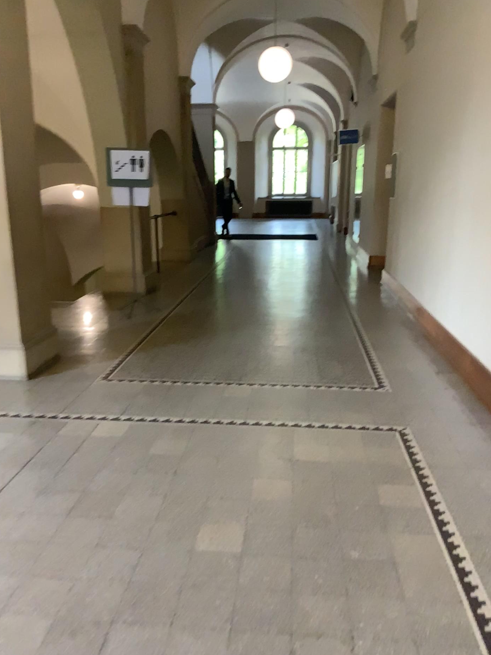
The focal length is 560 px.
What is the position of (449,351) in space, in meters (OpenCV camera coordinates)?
(1.61, 0.19, 4.46)

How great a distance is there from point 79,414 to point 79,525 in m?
1.31

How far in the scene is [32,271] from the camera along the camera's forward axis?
14.7ft

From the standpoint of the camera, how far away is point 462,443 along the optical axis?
10.6 ft

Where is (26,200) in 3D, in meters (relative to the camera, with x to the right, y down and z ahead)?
(-1.67, -0.97, 4.29)

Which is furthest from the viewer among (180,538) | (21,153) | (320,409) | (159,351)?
(159,351)

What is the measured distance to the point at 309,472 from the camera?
2938 millimetres

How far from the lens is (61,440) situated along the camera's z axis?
3288 mm

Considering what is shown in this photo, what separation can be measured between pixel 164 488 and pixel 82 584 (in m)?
0.72

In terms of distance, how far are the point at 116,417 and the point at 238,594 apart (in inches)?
71.8

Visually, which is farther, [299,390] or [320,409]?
[299,390]

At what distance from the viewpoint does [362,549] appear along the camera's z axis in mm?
2314

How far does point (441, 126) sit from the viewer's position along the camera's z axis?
15.7 ft

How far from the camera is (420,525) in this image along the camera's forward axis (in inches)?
97.6

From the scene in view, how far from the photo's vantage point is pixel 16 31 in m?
4.08

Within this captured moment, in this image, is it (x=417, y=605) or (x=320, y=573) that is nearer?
(x=417, y=605)

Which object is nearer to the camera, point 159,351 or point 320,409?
point 320,409

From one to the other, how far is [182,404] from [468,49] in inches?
131

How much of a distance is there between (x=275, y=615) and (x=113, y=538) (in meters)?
0.78

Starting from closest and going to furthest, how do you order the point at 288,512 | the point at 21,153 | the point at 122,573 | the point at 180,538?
the point at 122,573 → the point at 180,538 → the point at 288,512 → the point at 21,153

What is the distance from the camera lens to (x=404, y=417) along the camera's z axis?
12.1 ft

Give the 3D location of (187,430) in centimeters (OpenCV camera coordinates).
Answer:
(-35, 63, 346)

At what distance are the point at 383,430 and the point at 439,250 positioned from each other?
2022 mm
